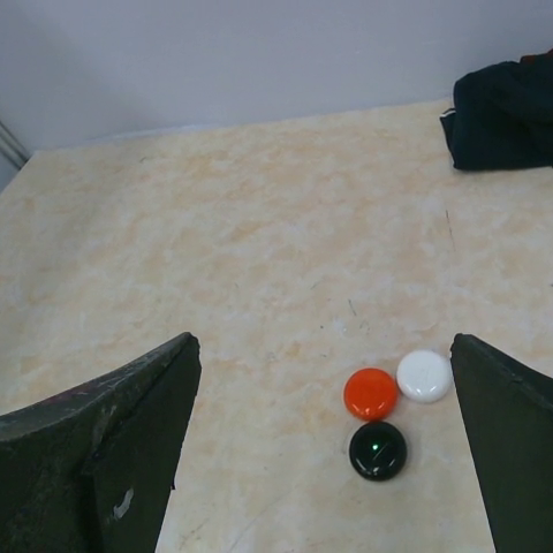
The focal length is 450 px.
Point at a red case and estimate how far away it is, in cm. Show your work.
Position in the image: (372, 393)
Edge pixels: (358, 418), (382, 370)
Apparent size = √((382 - 358)² + (418 - 370)²) = 54 px
Actual size ≈ 4.8 cm
Distance = focal length · actual size / apparent size = 450 · 4.8 / 54 = 40.0 cm
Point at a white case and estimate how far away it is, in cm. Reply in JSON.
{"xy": [424, 376], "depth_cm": 40.1}
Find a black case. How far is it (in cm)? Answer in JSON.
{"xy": [378, 451], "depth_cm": 37.1}
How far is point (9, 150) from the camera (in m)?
0.895
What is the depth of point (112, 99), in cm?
78.6
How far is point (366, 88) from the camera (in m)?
0.686
